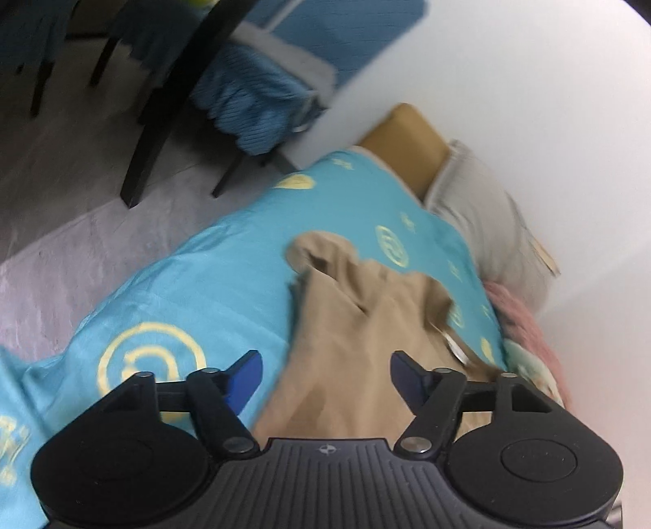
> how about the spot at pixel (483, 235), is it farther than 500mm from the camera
yes
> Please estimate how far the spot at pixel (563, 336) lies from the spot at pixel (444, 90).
around 1018mm
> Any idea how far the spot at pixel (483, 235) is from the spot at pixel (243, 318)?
around 866mm
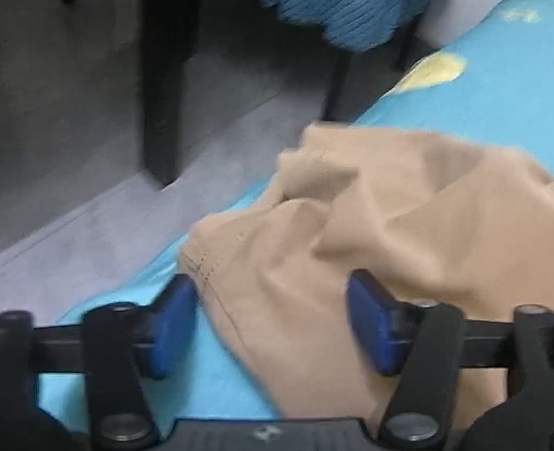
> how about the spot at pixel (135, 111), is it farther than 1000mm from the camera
no
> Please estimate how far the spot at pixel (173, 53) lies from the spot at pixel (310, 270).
around 501mm
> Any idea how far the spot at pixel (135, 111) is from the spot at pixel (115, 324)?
around 796mm
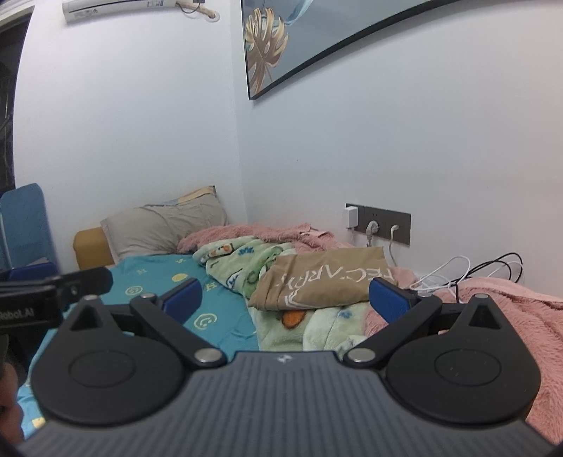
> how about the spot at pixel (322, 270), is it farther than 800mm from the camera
no
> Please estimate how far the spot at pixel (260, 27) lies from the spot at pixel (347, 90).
around 714mm
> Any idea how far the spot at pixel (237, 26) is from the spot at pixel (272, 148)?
around 921mm
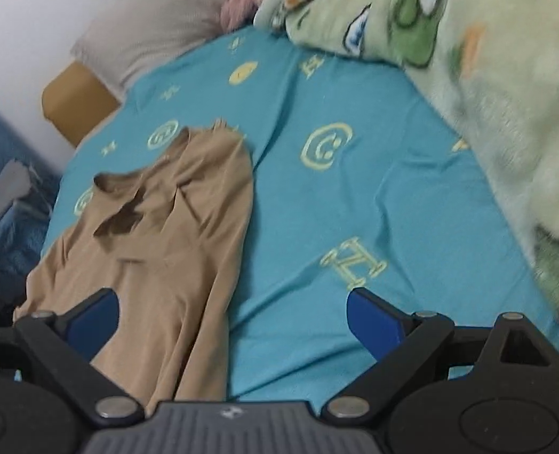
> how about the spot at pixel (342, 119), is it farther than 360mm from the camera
yes
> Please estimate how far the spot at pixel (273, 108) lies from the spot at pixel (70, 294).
around 411mm
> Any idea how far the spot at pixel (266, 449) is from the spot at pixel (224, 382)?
around 279mm
